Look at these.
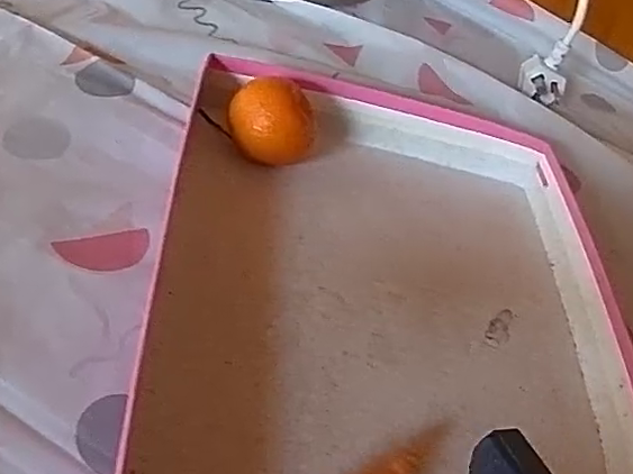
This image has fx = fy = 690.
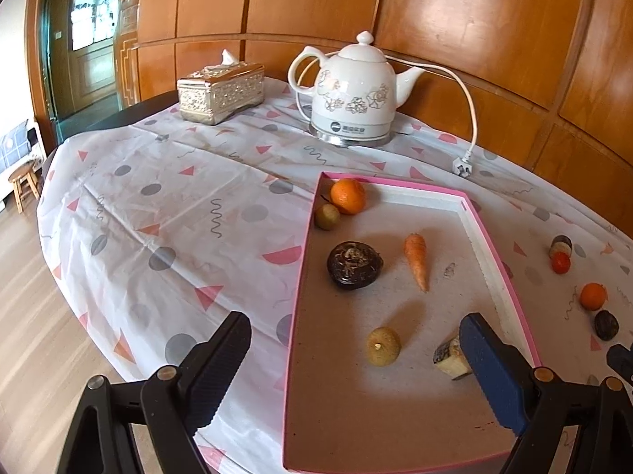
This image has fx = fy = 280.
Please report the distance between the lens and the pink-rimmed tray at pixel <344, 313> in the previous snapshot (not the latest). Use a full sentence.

The scene depth at the pink-rimmed tray at pixel <344, 313> in the previous snapshot (not the latest) is 25.9 cm.

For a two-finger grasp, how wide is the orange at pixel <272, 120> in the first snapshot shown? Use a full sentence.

For the orange at pixel <272, 120> in the first snapshot shown, the width is 3.9 cm.

